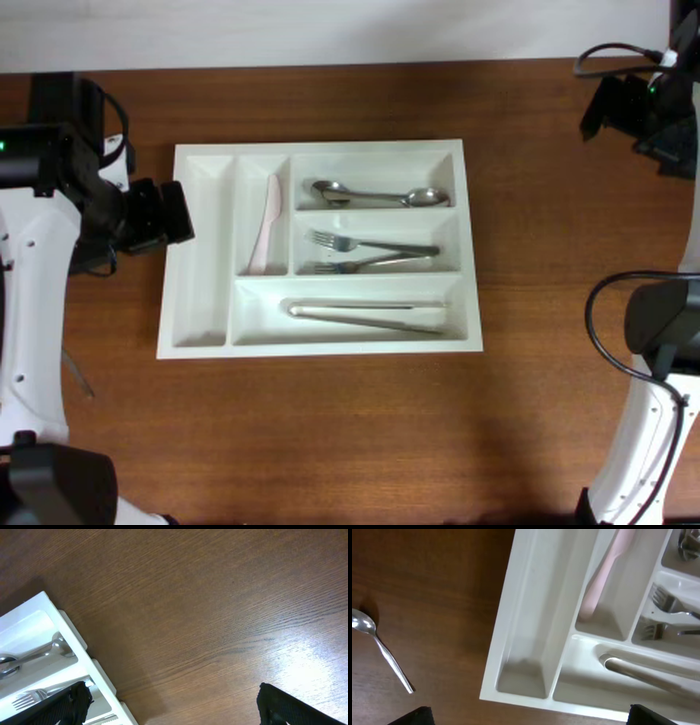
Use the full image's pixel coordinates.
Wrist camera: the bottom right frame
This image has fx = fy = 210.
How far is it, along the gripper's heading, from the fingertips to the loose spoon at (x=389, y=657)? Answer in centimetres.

17.9 centimetres.

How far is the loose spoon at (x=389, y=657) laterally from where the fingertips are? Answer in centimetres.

20.2 centimetres to the left.

